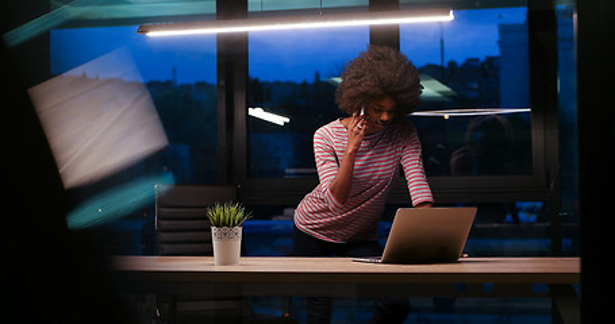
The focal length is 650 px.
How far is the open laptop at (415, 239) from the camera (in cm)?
191.4
